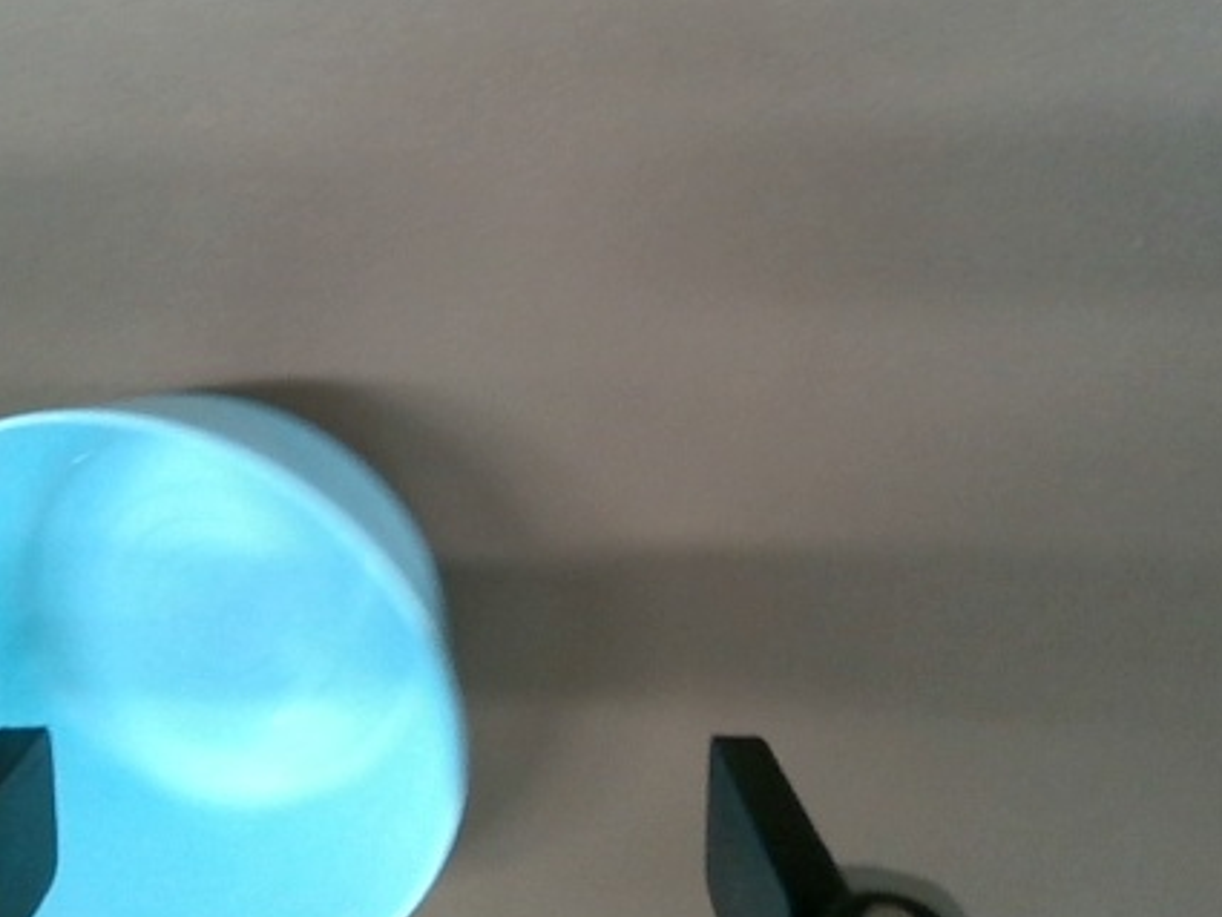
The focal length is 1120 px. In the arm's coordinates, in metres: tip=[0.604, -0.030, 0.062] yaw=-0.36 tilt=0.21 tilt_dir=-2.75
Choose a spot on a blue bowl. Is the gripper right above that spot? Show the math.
Blue bowl: pixel (173, 579)
Where the gripper would land: (430, 643)
Error right in the picture ≈ -0.061 m
Error up in the picture ≈ -0.006 m (measured parallel to the ground, though from here the point appears above the landing spot)
Picture right, in the arm's axes = (cos(yaw), sin(yaw)) = (cos(-0.36), sin(-0.36)) = (0.936, -0.352)
Picture up, in the arm's axes = (-sin(yaw), cos(yaw)) = (0.352, 0.936)
Move = error right · picture right + error up · picture up = -0.061 · (0.936, -0.352) + (-0.006) · (0.352, 0.936) = (-0.059, 0.016) m
New position = tip + move = (0.604, -0.030) + (-0.059, 0.016) = (0.545, -0.014) m
Distance to move = √((-0.059)² + 0.016²) = 0.061 m
Lined up (within 0.02 m)? 0.061 ≥ 0.02, so no
